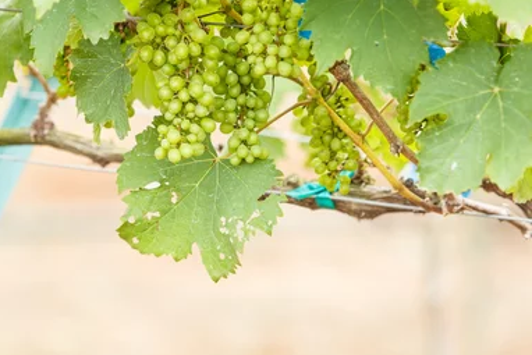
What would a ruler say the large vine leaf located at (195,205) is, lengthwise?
13 centimeters
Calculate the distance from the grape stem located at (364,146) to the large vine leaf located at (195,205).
15 centimeters
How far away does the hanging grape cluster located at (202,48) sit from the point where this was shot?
123 centimeters
